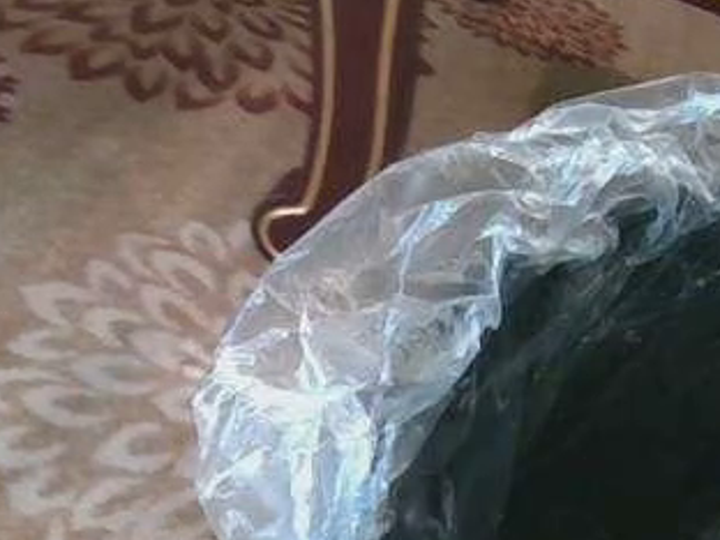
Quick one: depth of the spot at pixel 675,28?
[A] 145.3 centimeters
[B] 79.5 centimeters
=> [A]
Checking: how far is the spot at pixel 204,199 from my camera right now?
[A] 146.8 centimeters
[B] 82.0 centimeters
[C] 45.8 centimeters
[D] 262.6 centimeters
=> [B]
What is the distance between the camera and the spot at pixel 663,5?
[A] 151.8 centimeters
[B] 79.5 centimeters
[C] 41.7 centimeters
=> [A]
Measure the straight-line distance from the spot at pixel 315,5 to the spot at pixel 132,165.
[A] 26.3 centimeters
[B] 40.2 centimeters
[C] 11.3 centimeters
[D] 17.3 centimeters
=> [A]
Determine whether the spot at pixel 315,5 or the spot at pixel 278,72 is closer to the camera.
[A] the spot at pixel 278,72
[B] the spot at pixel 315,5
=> [B]
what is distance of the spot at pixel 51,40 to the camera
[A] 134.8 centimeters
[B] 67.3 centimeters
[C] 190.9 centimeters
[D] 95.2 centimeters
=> [D]
